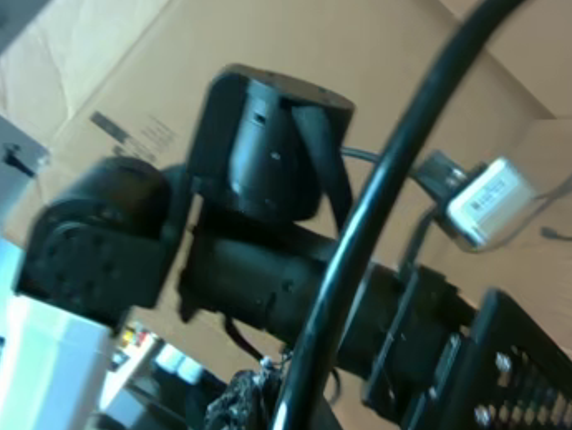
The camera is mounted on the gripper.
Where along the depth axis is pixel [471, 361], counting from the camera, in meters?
around 0.203 meters
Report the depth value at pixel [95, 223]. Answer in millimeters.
around 240 millimeters
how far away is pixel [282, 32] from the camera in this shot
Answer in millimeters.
around 939 millimeters
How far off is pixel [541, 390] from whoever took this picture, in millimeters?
around 210 millimeters
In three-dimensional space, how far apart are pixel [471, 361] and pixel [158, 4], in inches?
around 33.5 inches
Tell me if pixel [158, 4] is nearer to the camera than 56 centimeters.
nope
